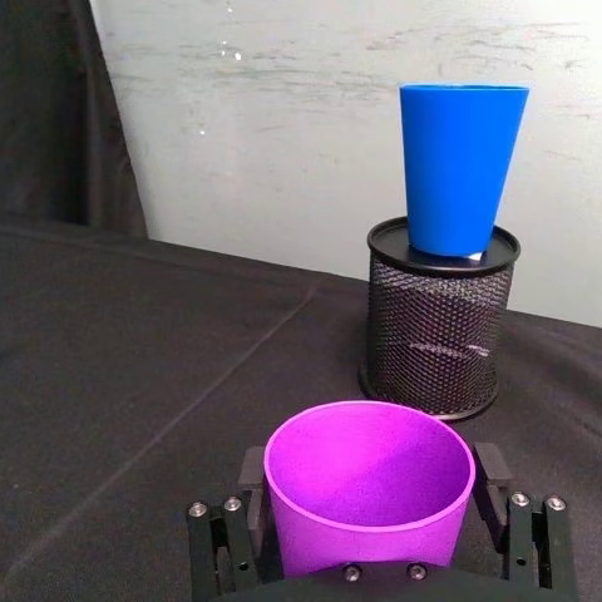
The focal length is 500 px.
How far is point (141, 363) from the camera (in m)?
0.34
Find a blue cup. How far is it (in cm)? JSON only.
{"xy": [459, 128], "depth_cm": 22.6}
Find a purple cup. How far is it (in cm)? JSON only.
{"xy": [370, 479], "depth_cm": 16.5}
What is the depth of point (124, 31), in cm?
80.6
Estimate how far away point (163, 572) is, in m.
0.20
